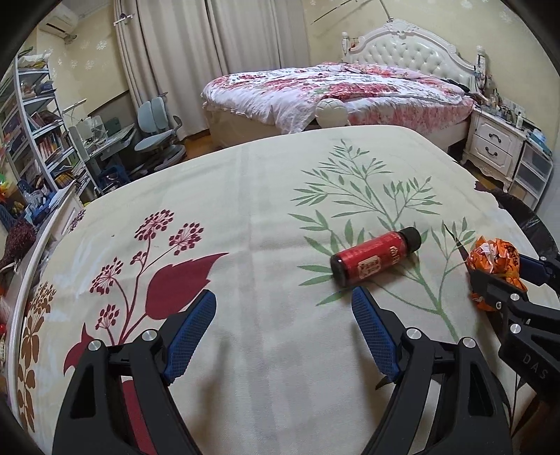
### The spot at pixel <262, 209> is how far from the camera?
Roughly 21.2 cm

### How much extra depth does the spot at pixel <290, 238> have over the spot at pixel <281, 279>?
Roughly 2.6 cm

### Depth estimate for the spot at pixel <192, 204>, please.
Roughly 24.2 cm

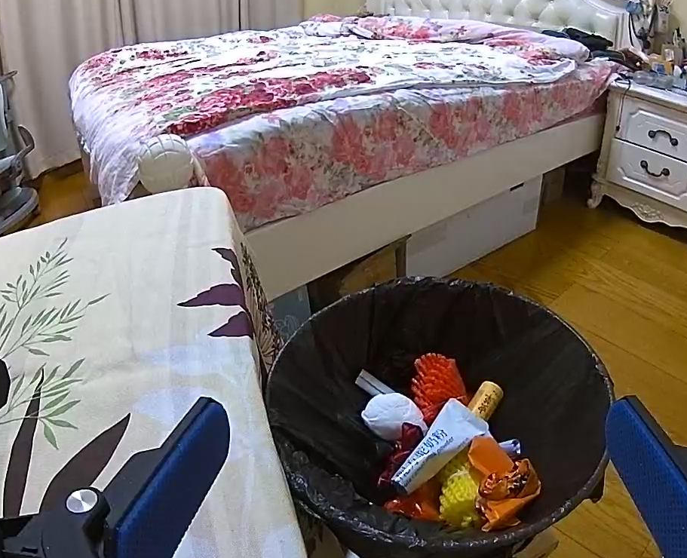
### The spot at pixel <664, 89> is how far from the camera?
Roughly 136.6 cm

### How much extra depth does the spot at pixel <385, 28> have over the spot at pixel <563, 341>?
Roughly 147.4 cm

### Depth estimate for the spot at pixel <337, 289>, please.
Roughly 114.8 cm

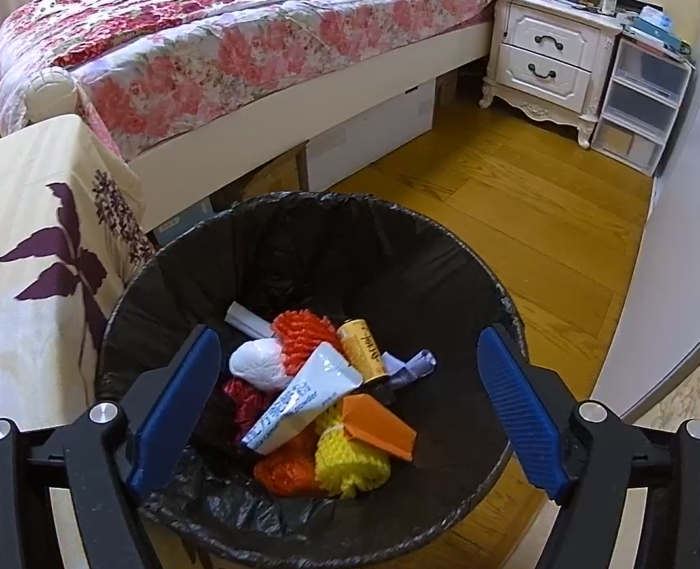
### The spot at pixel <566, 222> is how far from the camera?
Roughly 114.9 cm

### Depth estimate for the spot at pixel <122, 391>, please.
Roughly 21.7 cm

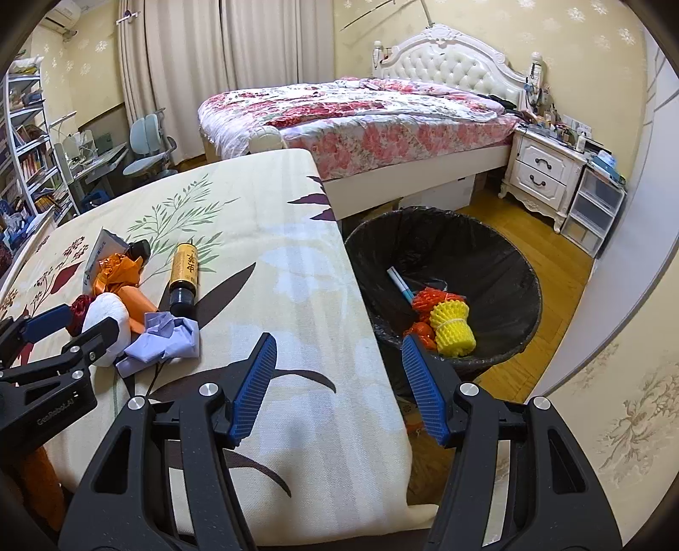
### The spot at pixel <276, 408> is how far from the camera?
Roughly 13.4 cm

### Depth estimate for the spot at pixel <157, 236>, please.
Roughly 25.9 cm

